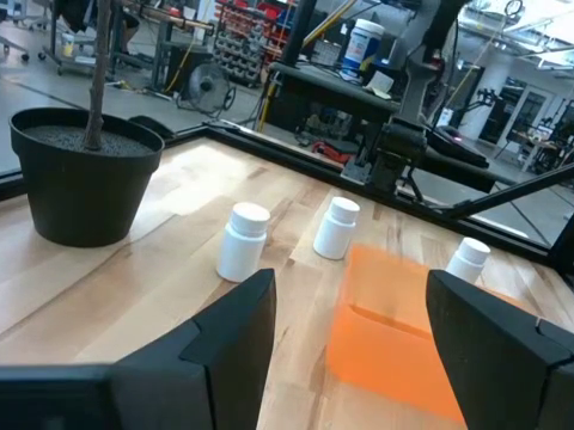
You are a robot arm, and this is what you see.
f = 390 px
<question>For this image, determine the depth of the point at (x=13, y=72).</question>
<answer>345.6 cm</answer>
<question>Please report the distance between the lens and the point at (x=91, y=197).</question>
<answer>34.7 cm</answer>
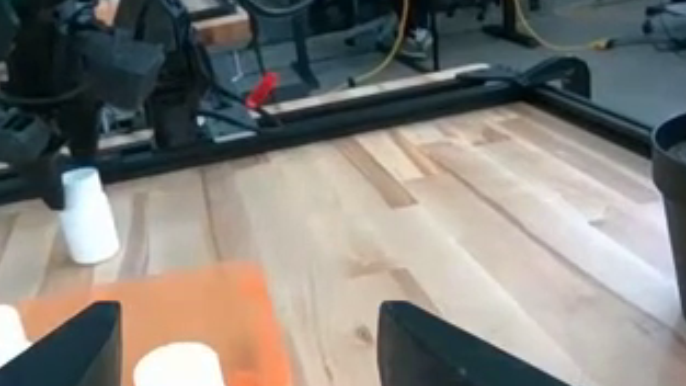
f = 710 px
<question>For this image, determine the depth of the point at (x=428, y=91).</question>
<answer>82.5 cm</answer>
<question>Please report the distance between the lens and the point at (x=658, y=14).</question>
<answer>390.4 cm</answer>
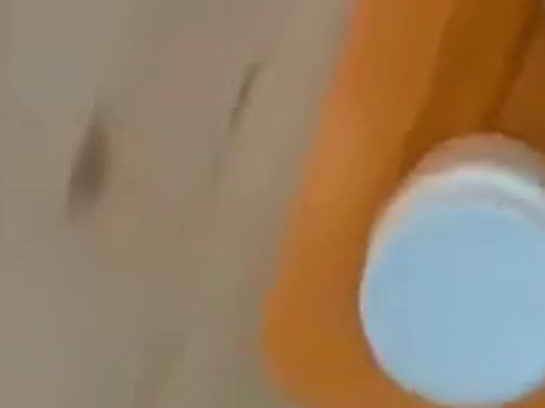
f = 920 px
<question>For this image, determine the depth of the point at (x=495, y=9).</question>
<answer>20.8 cm</answer>
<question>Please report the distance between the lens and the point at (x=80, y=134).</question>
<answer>25.3 cm</answer>
